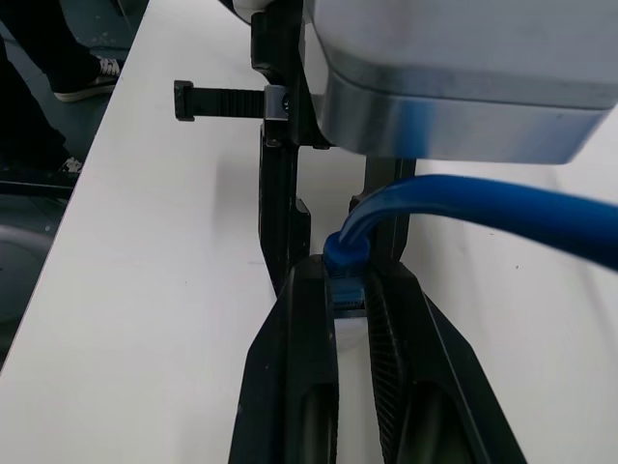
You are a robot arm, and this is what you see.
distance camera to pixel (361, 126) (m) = 0.060
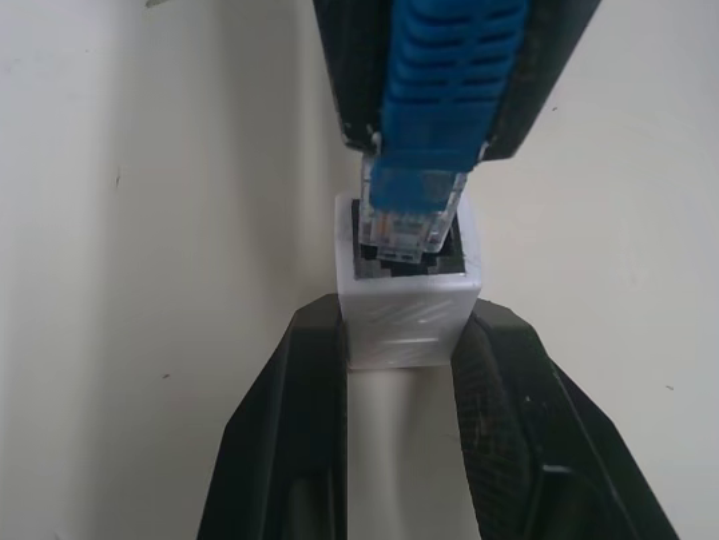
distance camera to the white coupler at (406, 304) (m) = 0.080
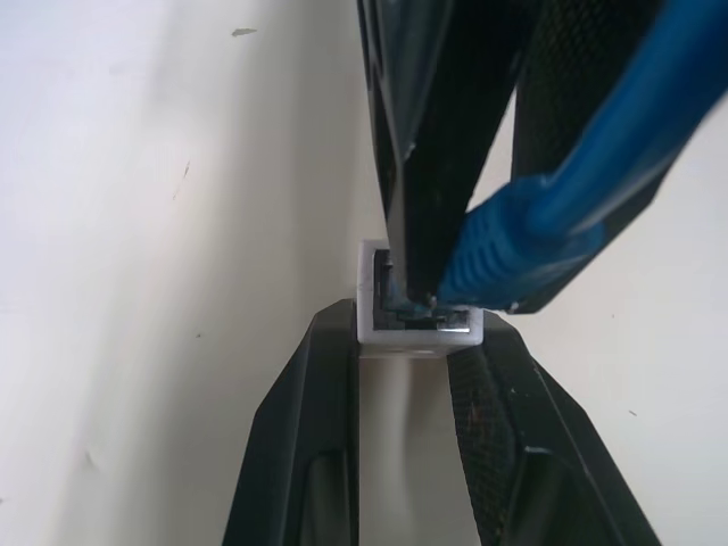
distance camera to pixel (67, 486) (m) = 0.093
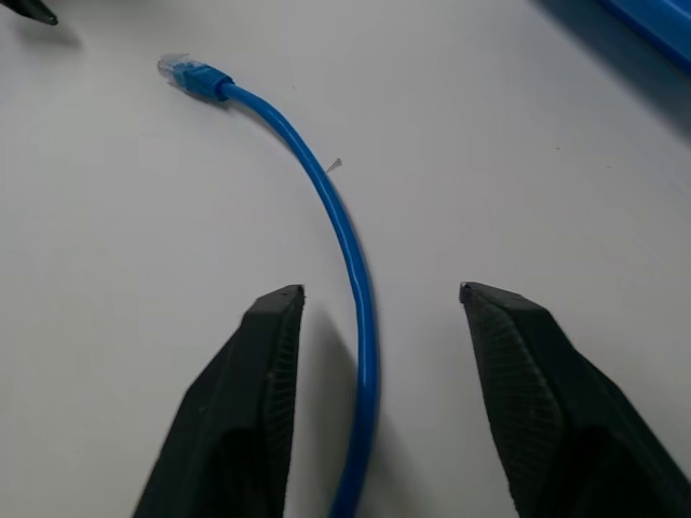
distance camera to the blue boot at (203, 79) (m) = 0.157
